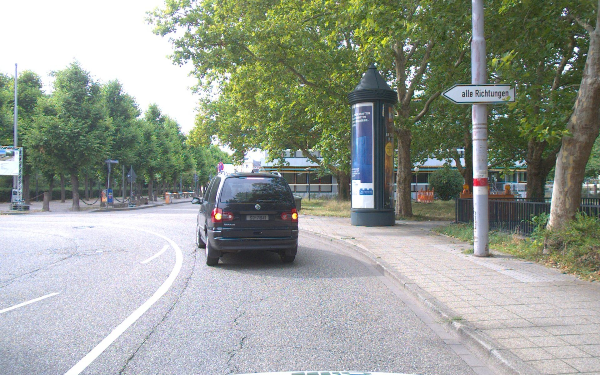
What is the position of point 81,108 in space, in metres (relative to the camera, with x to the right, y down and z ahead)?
(-15.32, -4.97, 34.59)

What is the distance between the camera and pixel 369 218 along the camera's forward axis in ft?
55.4

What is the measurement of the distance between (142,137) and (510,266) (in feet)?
127

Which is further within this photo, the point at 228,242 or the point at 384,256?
the point at 384,256

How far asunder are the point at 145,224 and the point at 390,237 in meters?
11.2

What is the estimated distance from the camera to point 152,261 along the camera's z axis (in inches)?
405

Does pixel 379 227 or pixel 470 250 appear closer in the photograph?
pixel 470 250

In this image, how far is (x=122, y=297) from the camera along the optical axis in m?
6.95

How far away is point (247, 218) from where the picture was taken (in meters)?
8.71

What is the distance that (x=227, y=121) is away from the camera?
36.2 metres

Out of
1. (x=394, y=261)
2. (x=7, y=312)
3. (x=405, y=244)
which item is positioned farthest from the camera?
(x=405, y=244)

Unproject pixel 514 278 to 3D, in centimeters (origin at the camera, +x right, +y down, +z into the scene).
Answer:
(310, 132, 745)

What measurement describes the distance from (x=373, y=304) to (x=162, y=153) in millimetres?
51805

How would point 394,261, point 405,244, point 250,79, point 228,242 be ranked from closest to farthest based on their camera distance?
point 228,242
point 394,261
point 405,244
point 250,79

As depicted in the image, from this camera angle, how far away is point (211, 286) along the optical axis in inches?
304

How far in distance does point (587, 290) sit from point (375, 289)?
9.08ft

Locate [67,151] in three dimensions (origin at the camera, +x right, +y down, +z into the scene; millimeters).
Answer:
(-15800, -2110, 33660)

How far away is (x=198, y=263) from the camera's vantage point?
32.8ft

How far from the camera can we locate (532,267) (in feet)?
26.8

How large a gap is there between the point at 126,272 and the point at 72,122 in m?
27.5

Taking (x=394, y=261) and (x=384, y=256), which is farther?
(x=384, y=256)

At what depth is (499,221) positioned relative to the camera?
1487 centimetres

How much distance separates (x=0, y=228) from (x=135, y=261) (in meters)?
12.9
